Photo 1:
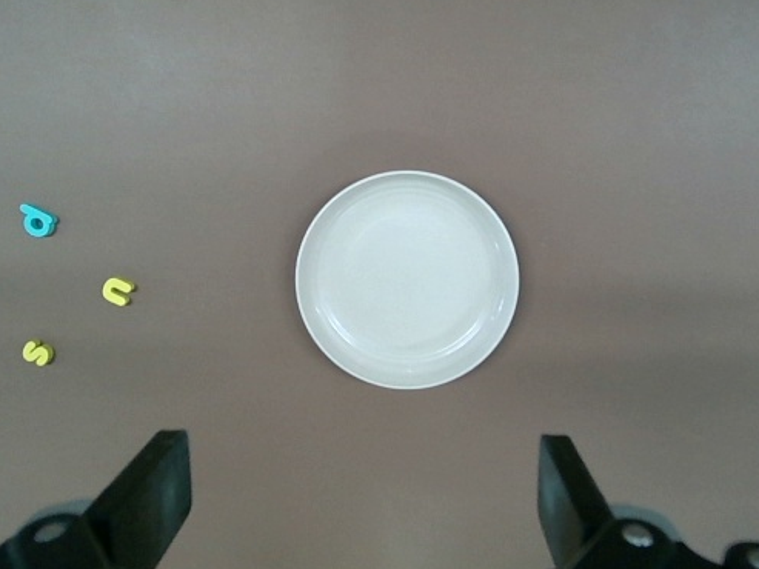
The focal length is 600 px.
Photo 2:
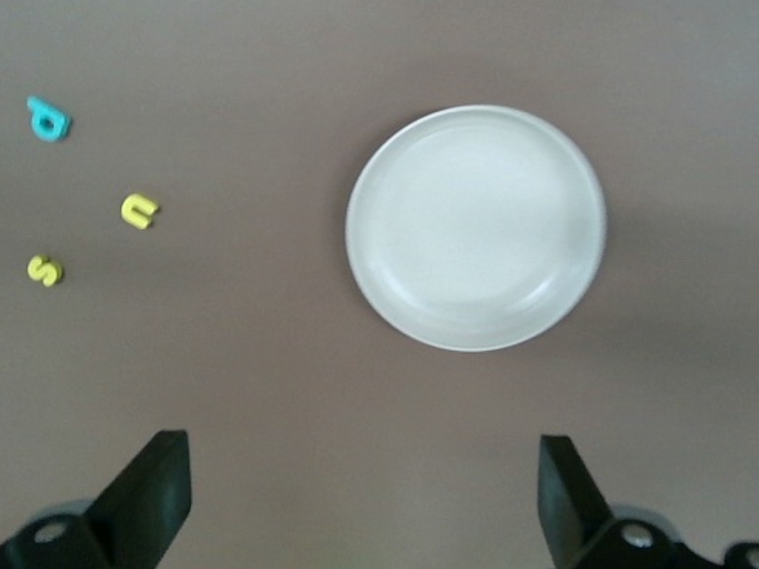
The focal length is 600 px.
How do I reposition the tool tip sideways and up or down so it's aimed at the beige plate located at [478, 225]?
Shift 6.9 centimeters to the right and 2.8 centimeters up.

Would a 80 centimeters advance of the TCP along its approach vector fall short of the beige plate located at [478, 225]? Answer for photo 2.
nope

